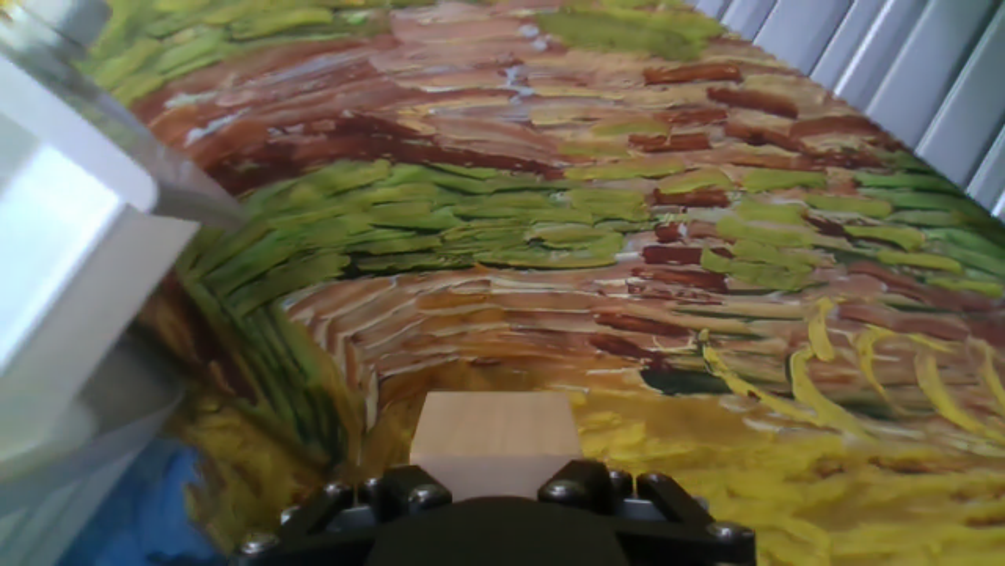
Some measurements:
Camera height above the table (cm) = 41.6
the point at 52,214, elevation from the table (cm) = 10.7
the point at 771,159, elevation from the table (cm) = 0.0
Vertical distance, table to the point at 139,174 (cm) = 18.2
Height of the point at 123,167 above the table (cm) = 18.3
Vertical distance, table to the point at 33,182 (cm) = 10.5
